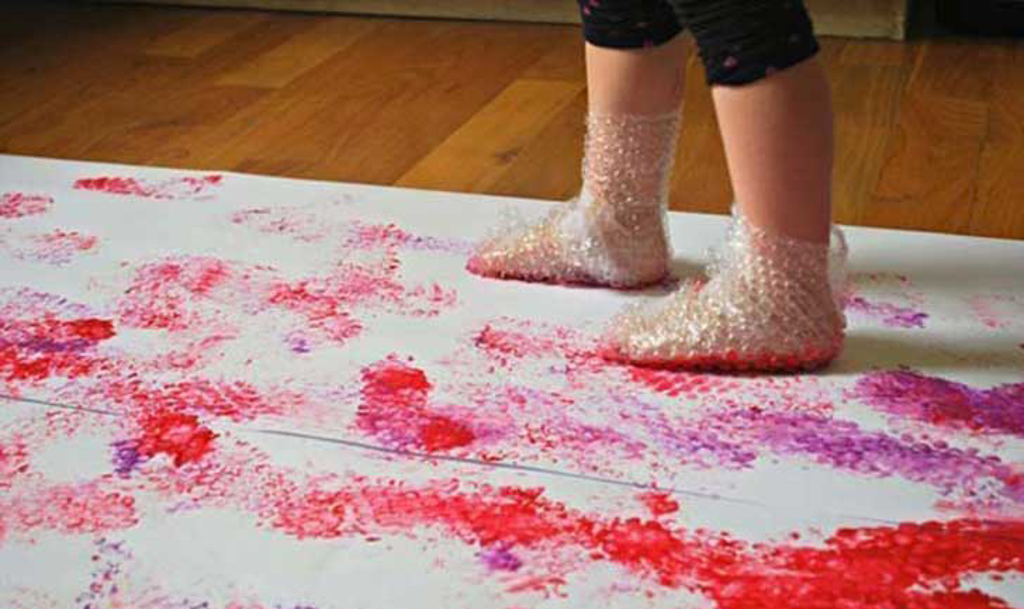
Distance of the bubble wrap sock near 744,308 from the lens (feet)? 5.1 feet
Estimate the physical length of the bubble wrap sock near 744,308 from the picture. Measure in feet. 0.6 feet
